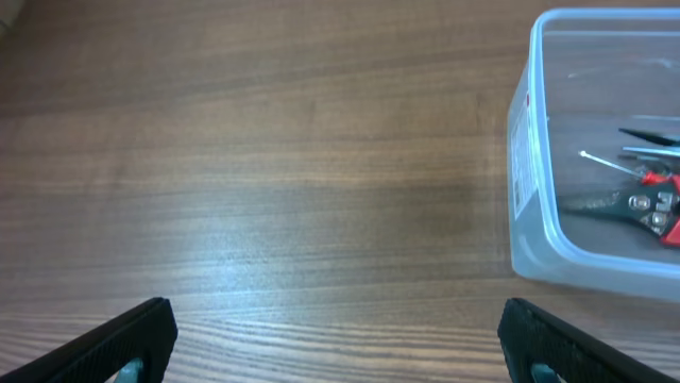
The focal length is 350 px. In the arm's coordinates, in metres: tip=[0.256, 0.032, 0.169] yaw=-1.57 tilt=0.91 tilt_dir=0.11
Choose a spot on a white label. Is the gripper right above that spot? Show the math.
White label: pixel (525, 185)
Where the gripper would land: (372, 342)
Offset right in the picture ~ 0.113 m
Offset up in the picture ~ 0.100 m
Picture right, in the arm's axes = (cos(yaw), sin(yaw)) = (cos(-1.57), sin(-1.57)) = (0.001, -1.000)
Picture up, in the arm's axes = (-sin(yaw), cos(yaw)) = (1.000, 0.001)
Move = offset right * picture right + offset up * picture up = 0.113 * (0.001, -1.000) + 0.100 * (1.000, 0.001) = (0.100, -0.113) m
New position = tip + move = (0.256, 0.032) + (0.100, -0.113) = (0.356, -0.081) m
Distance to move = sqrt(0.100**2 + (-0.113)**2) = 0.151 m
Lined up (within 0.02 m)? 0.151 >= 0.02, so no
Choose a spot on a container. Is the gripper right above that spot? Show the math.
Container: pixel (598, 86)
Where the gripper would land: (372, 342)
Offset right in the picture ~ 0.223 m
Offset up in the picture ~ 0.226 m
Picture right, in the arm's axes = (cos(yaw), sin(yaw)) = (cos(-1.57), sin(-1.57)) = (0.001, -1.000)
Picture up, in the arm's axes = (-sin(yaw), cos(yaw)) = (1.000, 0.001)
Move = offset right * picture right + offset up * picture up = 0.223 * (0.001, -1.000) + 0.226 * (1.000, 0.001) = (0.226, -0.223) m
New position = tip + move = (0.256, 0.032) + (0.226, -0.223) = (0.482, -0.191) m
Distance to move = sqrt(0.226**2 + (-0.223)**2) = 0.317 m
Lined up (within 0.02 m)? 0.317 >= 0.02, so no
